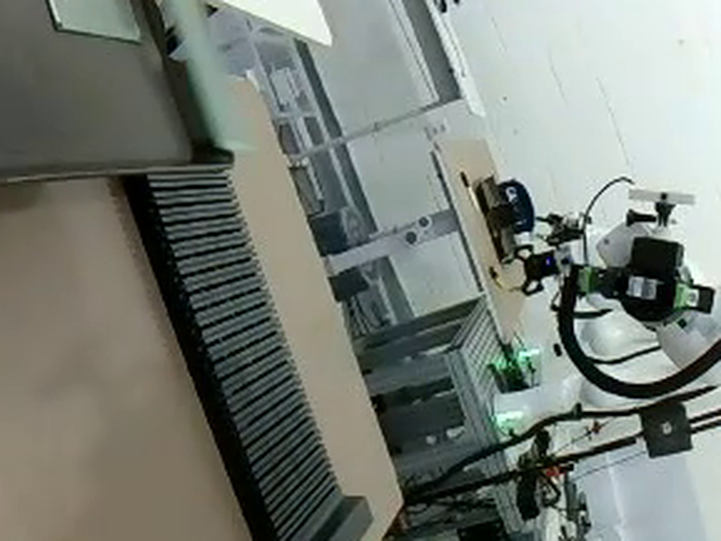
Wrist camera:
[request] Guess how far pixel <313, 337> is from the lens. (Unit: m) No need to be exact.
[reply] 1.05m.
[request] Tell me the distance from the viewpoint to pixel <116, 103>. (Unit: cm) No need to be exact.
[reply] 62cm.
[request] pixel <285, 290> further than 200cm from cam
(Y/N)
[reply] N.
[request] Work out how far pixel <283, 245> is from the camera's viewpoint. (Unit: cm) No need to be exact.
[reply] 107cm.
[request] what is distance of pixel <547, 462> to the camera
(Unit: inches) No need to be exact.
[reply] 104in.
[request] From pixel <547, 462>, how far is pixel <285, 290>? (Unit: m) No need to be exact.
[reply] 1.83m.
